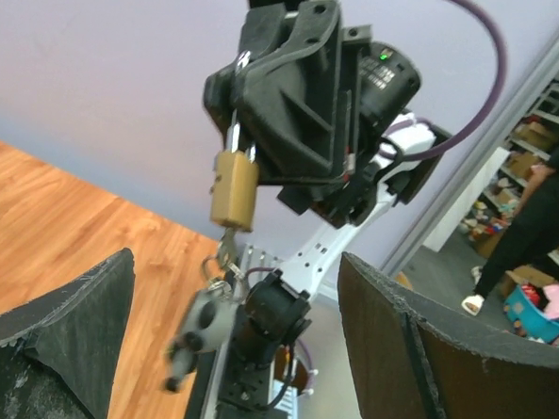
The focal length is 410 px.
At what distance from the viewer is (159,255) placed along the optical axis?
71.9 centimetres

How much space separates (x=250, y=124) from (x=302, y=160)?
0.041 meters

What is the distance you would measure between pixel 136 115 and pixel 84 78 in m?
0.120

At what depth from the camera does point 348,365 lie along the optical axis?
0.721 metres

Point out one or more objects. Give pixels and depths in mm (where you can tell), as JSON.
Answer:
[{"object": "blurred grey fob", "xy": [199, 328]}, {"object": "key", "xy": [226, 244]}, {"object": "padlock", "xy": [234, 190], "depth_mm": 145}]

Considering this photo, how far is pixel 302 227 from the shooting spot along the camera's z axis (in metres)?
0.886

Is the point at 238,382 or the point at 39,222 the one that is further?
the point at 39,222

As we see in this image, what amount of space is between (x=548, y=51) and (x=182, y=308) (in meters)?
0.725

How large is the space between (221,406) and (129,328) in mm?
166

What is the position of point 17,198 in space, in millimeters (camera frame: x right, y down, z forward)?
(-450, -20, 657)

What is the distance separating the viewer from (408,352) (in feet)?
0.294

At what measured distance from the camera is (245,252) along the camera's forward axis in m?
0.869

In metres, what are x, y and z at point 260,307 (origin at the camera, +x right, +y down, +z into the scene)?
(-0.026, 0.130, 0.542)

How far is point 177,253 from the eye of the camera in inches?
29.57

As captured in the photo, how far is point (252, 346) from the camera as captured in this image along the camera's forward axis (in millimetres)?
584

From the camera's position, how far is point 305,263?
561mm

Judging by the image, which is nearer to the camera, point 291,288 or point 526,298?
point 291,288

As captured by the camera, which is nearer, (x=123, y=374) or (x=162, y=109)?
(x=123, y=374)
